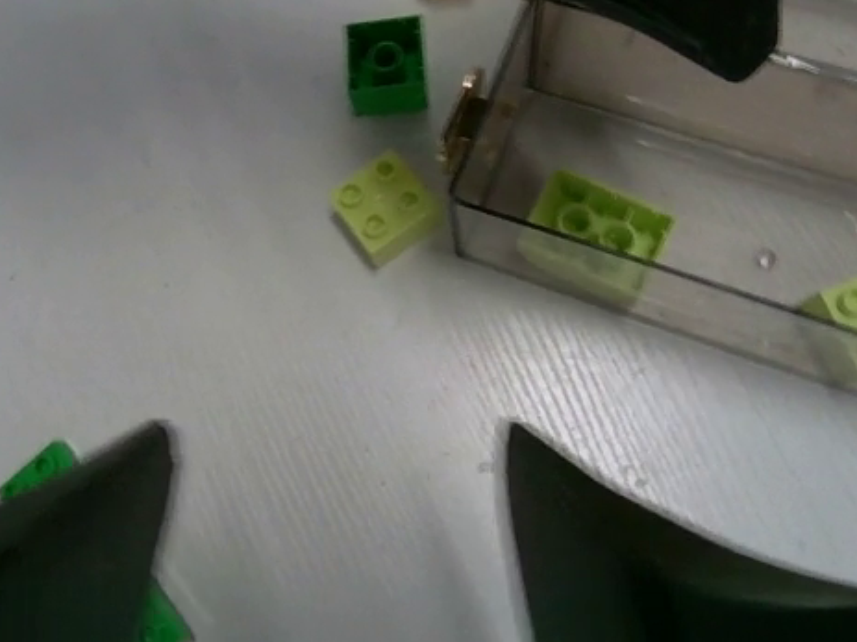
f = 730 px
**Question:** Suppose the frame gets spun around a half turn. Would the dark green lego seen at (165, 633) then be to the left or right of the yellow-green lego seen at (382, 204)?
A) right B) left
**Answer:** A) right

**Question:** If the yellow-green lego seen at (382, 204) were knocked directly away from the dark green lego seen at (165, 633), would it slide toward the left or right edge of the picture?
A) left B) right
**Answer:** B) right

